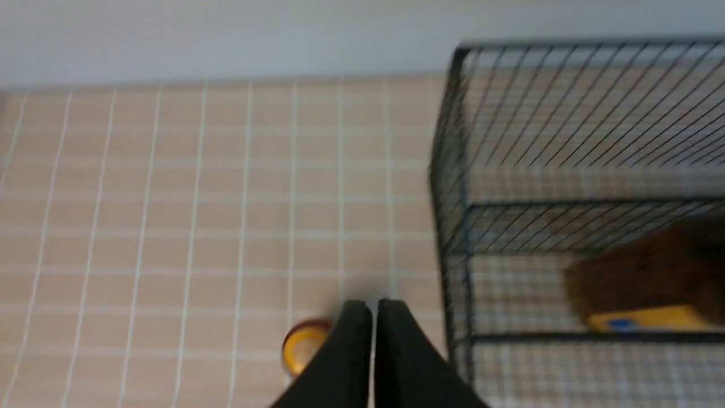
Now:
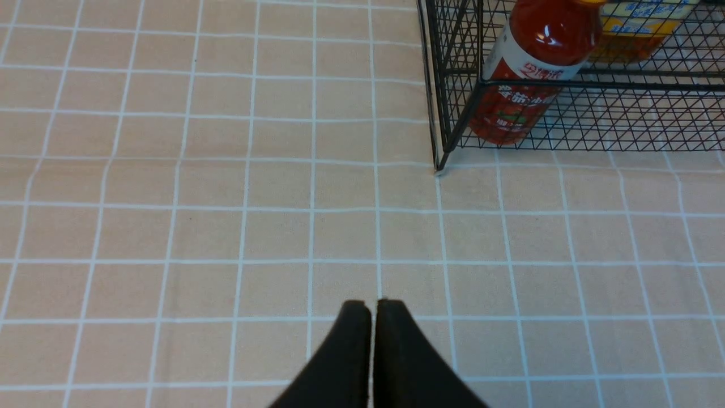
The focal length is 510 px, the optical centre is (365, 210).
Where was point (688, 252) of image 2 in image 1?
out of view
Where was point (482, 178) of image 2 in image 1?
out of view
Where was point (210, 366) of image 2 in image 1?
out of view
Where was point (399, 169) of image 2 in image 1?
out of view
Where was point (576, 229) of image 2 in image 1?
out of view
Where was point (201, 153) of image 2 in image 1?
out of view
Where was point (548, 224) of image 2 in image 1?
out of view
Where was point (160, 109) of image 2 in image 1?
[210, 368]
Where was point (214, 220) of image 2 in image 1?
out of view
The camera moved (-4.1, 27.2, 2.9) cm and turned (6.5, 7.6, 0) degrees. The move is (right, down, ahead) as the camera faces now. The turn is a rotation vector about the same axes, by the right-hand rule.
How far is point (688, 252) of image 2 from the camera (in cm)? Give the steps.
In image 1: out of view, so can't triangulate
Depth ≈ 38.9 cm
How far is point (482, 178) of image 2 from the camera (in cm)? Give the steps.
In image 1: out of view, so can't triangulate
Depth ≈ 39.7 cm
